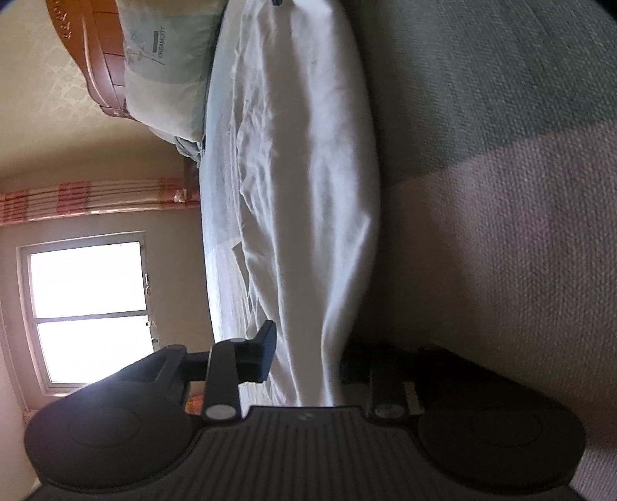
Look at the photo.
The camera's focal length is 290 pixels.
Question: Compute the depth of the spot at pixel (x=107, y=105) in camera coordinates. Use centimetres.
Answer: 115.1 centimetres.

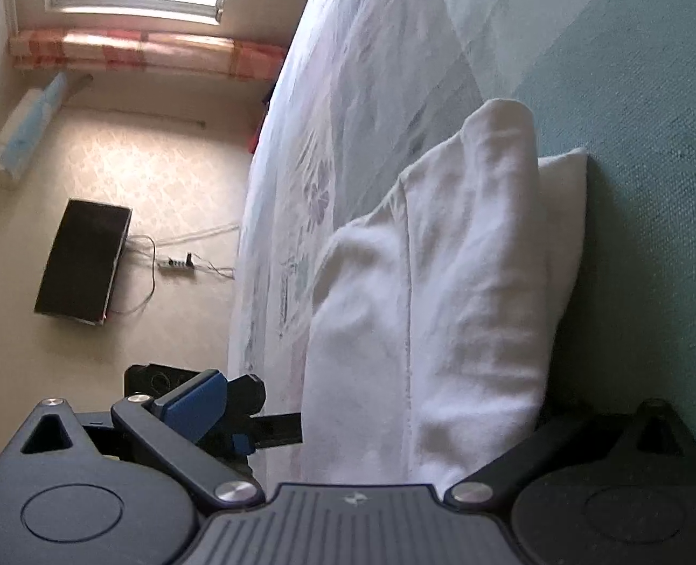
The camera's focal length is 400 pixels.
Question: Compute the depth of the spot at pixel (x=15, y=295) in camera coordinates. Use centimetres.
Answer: 173.0 centimetres.

